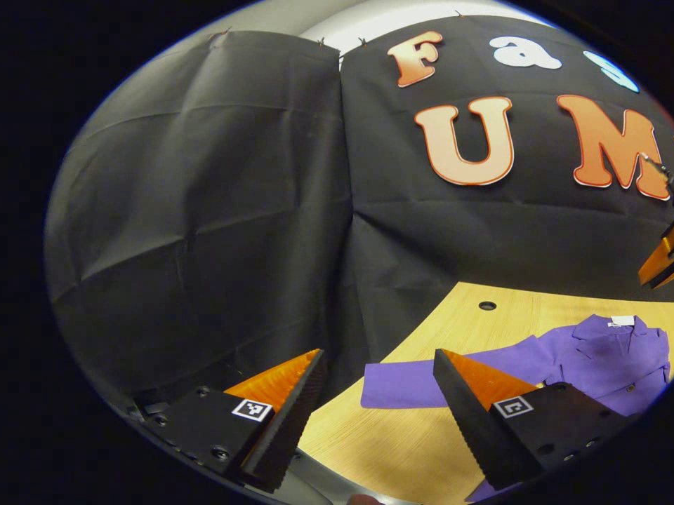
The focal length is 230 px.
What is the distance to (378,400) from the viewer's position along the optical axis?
0.320 m

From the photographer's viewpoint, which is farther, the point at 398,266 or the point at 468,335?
the point at 398,266

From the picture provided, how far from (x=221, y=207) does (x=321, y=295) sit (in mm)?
505

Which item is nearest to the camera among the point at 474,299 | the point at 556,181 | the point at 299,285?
the point at 556,181

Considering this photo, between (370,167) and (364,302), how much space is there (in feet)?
2.306

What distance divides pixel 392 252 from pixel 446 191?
1.265ft

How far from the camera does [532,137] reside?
1.264 feet

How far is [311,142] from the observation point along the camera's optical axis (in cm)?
79.5

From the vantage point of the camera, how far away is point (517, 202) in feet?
1.691

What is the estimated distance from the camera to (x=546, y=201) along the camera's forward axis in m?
0.435

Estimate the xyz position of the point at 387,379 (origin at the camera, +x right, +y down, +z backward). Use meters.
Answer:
(0.087, 0.286, -0.370)

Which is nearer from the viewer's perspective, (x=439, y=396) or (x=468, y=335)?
(x=439, y=396)

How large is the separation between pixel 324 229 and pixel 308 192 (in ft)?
0.568

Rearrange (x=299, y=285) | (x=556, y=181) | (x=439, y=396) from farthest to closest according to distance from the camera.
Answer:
(x=299, y=285), (x=556, y=181), (x=439, y=396)

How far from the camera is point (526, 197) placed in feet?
1.595

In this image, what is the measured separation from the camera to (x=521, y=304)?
0.508 meters

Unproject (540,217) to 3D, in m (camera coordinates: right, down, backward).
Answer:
(0.611, -0.129, -0.471)

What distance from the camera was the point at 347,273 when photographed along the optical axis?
100.2 centimetres

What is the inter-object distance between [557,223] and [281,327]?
3.238 feet

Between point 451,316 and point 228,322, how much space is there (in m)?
0.655

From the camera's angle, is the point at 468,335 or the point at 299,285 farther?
the point at 299,285

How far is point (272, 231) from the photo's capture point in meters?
0.707

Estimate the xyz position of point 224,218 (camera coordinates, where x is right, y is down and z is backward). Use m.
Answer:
(-0.327, -0.109, -0.582)
